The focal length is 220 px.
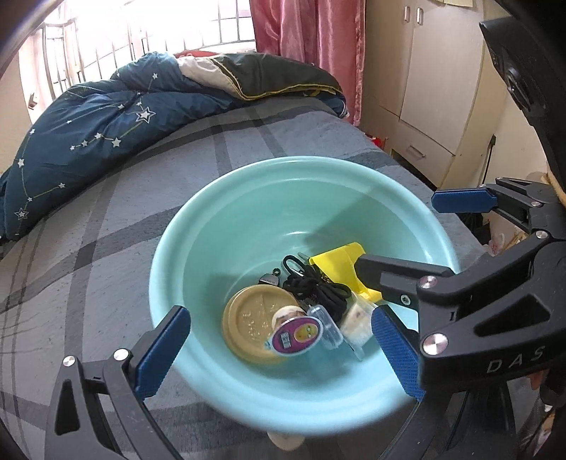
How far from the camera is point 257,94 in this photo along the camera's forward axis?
0.543 metres

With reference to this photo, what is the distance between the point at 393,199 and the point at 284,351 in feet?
0.625

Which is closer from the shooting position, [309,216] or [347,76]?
[309,216]

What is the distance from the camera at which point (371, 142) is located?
0.436 m

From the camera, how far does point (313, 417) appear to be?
0.090 m

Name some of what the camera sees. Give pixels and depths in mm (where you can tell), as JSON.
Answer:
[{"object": "navy star-patterned quilt", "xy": [88, 134]}, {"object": "black cord", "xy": [318, 287]}, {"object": "purple label", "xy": [297, 334], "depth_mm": 165}, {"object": "dark pillow", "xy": [276, 78], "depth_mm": 526}, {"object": "turquoise basin", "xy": [177, 248], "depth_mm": 183}, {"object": "bagged snack", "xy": [357, 324], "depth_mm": 188}]

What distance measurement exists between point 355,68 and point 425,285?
115.4 centimetres

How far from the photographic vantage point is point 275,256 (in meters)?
0.270

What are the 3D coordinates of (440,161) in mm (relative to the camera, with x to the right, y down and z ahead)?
(705, -360, 709)

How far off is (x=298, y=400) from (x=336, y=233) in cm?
20.2

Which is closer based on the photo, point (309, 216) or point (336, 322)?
point (336, 322)

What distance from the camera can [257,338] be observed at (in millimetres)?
181

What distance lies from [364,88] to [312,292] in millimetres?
1248

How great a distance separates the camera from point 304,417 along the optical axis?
0.295 ft

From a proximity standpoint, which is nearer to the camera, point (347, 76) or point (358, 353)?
point (358, 353)

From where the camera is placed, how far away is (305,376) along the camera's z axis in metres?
0.175

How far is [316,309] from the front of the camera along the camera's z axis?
0.620 feet

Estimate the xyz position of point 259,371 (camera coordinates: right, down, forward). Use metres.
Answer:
(-0.018, 0.112, 0.170)
